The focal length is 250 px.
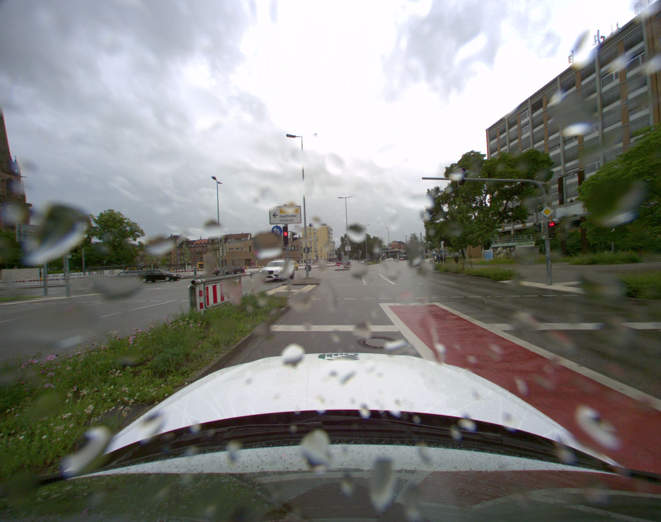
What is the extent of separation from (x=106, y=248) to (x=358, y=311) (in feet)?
322

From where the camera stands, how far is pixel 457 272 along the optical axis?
886 inches

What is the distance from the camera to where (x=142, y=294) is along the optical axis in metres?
13.7

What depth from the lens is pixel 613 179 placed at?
1262 centimetres

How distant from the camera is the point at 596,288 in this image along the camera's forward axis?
368 inches

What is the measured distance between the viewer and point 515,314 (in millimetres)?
6509

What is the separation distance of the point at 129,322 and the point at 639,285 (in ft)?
50.8

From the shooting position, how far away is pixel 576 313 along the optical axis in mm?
6454

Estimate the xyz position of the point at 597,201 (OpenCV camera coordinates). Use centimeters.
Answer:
(1370, -299, 1290)

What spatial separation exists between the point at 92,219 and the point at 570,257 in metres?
114

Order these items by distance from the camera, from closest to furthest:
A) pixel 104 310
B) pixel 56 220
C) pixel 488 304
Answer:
pixel 488 304 → pixel 104 310 → pixel 56 220

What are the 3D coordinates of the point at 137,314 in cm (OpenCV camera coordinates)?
(-619, 170, 775)

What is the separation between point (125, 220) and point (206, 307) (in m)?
96.2

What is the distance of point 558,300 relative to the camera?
8.33 meters

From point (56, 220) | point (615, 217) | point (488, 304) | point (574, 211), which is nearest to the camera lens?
point (488, 304)

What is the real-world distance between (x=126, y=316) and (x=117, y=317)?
0.63ft

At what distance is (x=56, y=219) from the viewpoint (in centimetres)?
6974

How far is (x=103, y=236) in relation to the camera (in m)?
73.1

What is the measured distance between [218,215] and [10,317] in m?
25.3

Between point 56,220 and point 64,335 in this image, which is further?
point 56,220

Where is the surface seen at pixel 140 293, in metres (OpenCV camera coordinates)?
(-10.86, 1.87, 13.79)

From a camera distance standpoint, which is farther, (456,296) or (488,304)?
(456,296)

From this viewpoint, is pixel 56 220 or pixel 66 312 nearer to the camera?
pixel 66 312
